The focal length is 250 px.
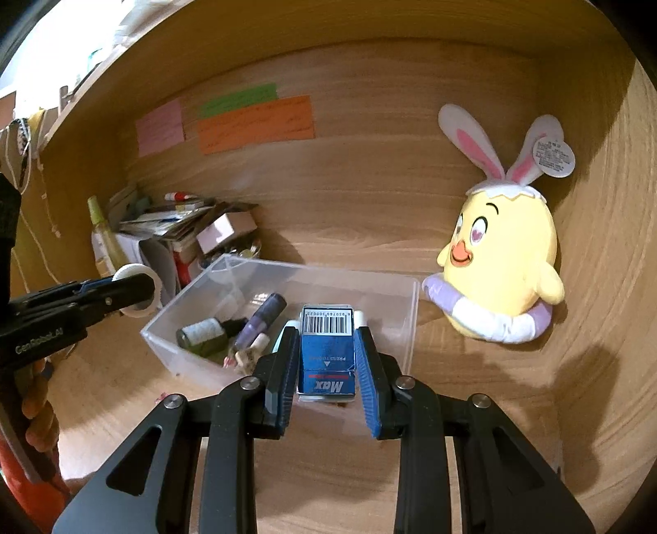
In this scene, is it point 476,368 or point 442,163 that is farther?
point 442,163

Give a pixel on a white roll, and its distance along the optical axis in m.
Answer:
[157,291], 0.156 m

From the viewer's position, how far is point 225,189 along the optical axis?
1.290 ft

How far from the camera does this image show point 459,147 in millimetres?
252

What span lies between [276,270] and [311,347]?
200 mm

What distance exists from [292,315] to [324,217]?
6.05 inches

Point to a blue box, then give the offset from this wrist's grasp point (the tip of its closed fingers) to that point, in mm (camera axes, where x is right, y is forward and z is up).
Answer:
(327,351), offset (1, -11, -1)

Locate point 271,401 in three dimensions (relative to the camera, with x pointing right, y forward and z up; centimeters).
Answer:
(-1.6, 7.2, -4.0)

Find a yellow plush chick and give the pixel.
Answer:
[503,263]

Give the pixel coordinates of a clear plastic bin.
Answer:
[411, 312]

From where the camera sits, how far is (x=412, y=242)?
0.360m

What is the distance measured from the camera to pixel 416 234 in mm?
351

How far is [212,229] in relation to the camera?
0.354 meters

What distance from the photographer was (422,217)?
0.335m

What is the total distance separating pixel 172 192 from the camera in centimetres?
42.2

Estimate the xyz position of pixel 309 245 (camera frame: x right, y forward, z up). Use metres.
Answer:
(-0.022, 0.411, 0.045)

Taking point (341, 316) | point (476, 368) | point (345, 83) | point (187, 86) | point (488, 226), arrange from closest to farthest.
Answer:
1. point (341, 316)
2. point (488, 226)
3. point (476, 368)
4. point (345, 83)
5. point (187, 86)

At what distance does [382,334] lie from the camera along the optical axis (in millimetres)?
291

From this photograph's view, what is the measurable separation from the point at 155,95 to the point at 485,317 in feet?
1.970

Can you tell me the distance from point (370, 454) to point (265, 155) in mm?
393

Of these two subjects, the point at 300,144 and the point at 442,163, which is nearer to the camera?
the point at 442,163
